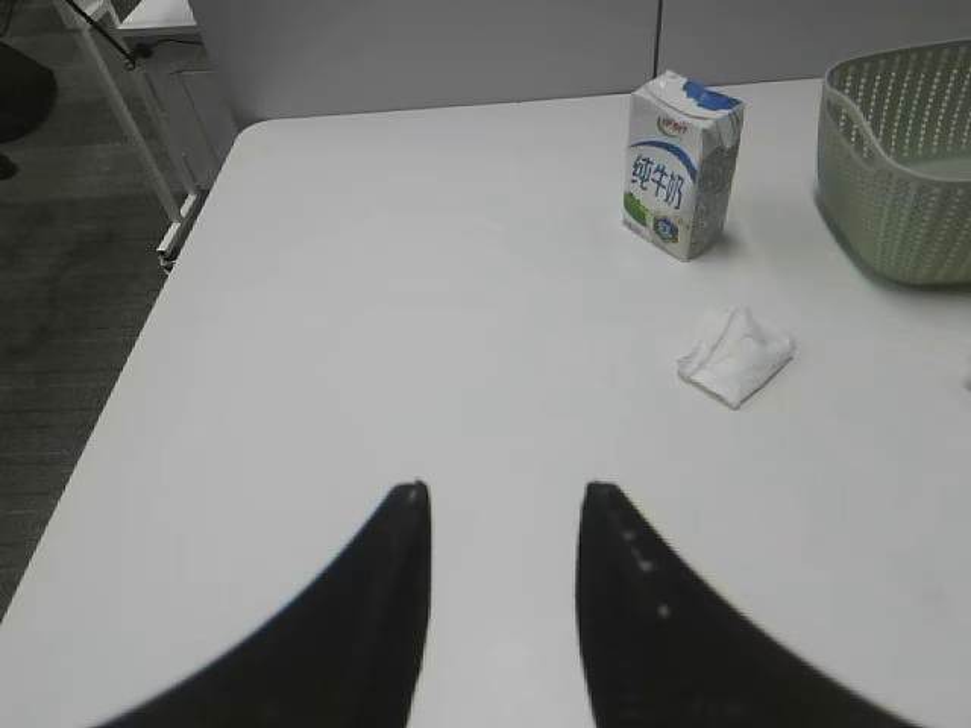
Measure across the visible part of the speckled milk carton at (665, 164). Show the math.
Actual span: about 6.8 cm
Opposite edges: (625, 157), (732, 176)
Span in pixels = sqrt((732 - 625)^2 + (176 - 157)^2) = 109 px
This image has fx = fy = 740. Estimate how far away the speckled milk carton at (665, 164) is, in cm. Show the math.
Depth = focal length * actual span / span in pixels = 740 * 6.8 / 109 = 46.2 cm
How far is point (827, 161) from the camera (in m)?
0.495
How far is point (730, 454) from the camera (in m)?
0.398
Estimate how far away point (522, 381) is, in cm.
44.6
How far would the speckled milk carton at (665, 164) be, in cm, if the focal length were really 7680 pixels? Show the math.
Depth = focal length * actual span / span in pixels = 7680 * 6.8 / 109 = 479.1 cm
